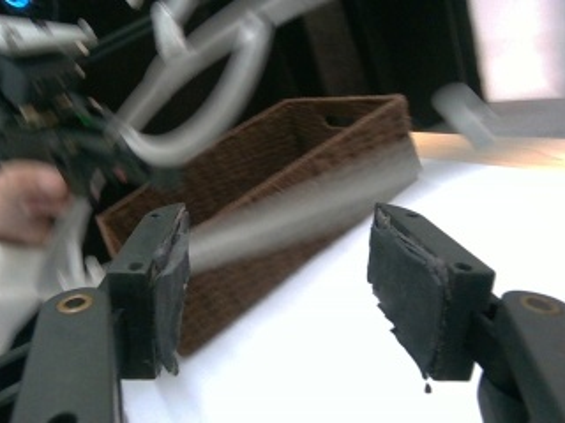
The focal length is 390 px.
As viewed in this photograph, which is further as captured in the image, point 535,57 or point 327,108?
point 535,57

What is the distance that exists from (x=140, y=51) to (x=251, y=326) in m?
0.955

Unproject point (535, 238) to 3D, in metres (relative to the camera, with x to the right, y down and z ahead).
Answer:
(0.230, 0.025, 0.371)

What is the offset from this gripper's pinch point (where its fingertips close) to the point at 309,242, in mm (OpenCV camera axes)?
(33, 30, 345)

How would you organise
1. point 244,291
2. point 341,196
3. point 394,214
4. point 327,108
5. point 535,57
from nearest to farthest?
1. point 394,214
2. point 244,291
3. point 341,196
4. point 327,108
5. point 535,57

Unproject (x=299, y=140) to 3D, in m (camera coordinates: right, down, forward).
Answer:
(0.028, -0.128, 0.694)

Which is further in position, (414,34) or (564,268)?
(414,34)

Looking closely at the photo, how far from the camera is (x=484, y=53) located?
1065mm

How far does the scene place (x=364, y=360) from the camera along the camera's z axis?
1.086 ft

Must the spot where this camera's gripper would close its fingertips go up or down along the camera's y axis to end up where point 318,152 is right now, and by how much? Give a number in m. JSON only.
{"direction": "up", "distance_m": 0.071}

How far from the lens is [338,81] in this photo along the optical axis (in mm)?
1284

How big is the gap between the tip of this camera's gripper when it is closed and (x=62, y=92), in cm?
23.5

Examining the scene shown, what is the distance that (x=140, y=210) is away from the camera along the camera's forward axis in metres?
0.572

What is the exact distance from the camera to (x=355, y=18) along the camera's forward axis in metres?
1.211

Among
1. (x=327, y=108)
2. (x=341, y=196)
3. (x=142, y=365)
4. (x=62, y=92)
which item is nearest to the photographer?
(x=142, y=365)

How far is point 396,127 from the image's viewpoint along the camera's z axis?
476 mm

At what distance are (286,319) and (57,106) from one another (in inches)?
11.34

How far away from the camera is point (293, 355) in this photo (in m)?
0.362

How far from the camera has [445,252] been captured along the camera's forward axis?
3.12 inches

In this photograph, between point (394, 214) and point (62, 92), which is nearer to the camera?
point (394, 214)

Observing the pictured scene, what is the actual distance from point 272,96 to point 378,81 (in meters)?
0.350

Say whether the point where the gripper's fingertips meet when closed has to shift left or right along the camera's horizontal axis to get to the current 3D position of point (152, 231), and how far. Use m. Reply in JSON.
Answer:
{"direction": "left", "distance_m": 0.027}

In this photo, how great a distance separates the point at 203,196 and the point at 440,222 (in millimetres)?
356

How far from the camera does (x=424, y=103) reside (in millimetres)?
1239

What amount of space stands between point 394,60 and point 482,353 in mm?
1287

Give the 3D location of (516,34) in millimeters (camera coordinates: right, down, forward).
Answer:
(574, -439, 1000)

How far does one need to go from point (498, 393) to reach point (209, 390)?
343 mm
